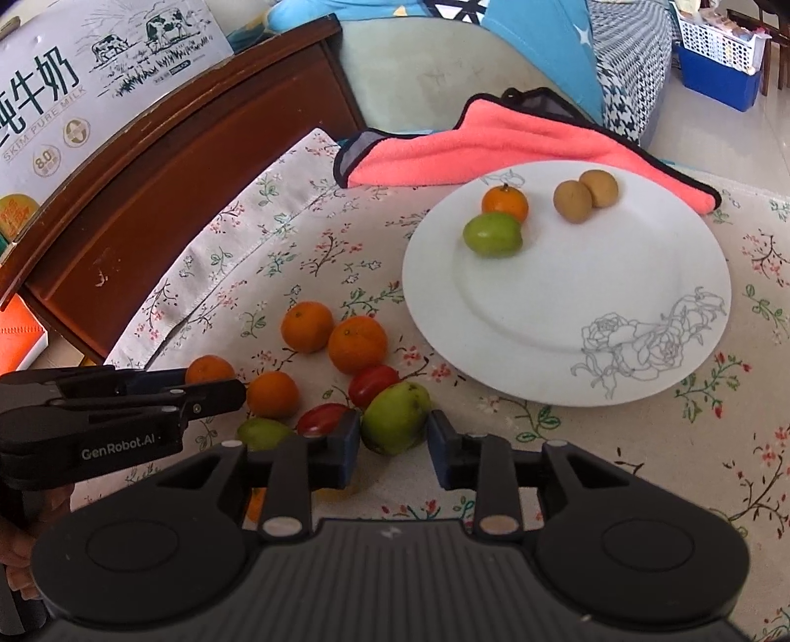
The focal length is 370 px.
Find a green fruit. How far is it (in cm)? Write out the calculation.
Position in the image: (393, 420)
Edges: (384, 454), (406, 381)
Size in the image = √((406 - 384)² + (454 - 381)²) = 76 px
Physical size ≈ 3.0 cm
Distance = focal length × physical size / size in the image = 370 × 3.0 / 76 = 14.6 cm
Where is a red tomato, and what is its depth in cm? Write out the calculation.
Position in the image: (374, 380)
Edges: (350, 400), (391, 367)
Size in the image = √((391 - 350)² + (400 - 367)²) = 53 px
Physical size ≈ 2.6 cm
Distance = focal length × physical size / size in the image = 370 × 2.6 / 53 = 18.2 cm
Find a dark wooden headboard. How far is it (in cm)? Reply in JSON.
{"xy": [102, 241], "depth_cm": 26.7}
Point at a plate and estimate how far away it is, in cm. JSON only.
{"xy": [610, 308], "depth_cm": 17.1}
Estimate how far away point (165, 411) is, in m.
0.123
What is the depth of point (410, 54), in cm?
32.8
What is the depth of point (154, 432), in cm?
11.7
